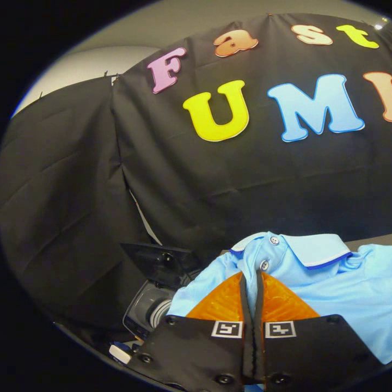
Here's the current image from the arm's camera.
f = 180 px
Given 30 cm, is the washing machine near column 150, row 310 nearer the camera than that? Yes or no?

No.

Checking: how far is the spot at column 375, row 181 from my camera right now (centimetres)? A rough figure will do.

46 cm.

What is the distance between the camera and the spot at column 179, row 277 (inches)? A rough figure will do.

18 in.

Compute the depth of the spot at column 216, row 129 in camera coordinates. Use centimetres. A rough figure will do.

81 cm.

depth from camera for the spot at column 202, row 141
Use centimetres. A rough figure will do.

86 cm.

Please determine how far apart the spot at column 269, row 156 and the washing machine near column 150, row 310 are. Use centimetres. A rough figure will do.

89 cm.

